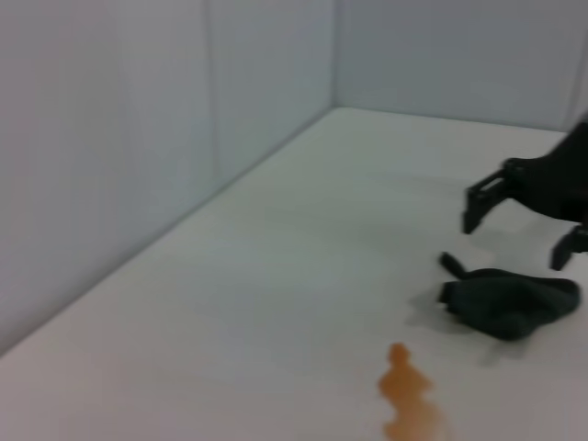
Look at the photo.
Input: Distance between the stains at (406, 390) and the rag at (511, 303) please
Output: Approximately 13.5 centimetres
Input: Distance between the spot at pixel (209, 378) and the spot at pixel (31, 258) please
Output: Approximately 19.4 centimetres
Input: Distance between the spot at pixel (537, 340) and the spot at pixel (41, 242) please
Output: Approximately 44.3 centimetres
